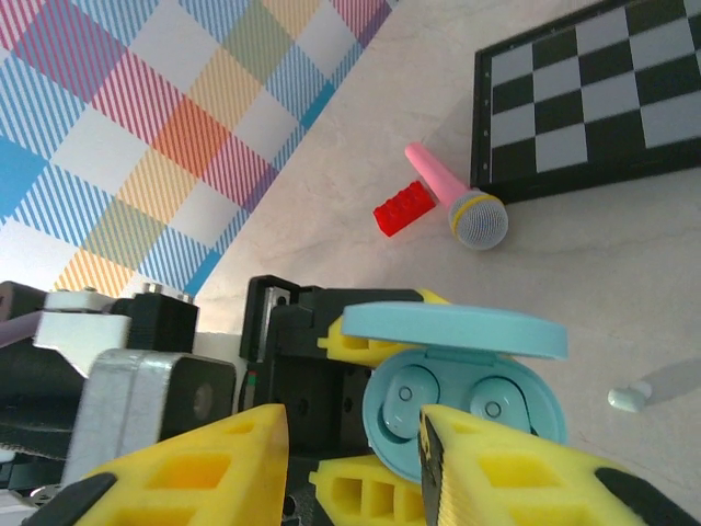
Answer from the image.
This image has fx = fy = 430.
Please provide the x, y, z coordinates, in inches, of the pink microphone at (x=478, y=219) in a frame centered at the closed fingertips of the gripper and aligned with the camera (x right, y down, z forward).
(4.6, -3.0, 11.5)
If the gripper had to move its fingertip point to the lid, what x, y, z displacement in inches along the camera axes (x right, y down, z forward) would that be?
(0.5, -0.8, 0.4)
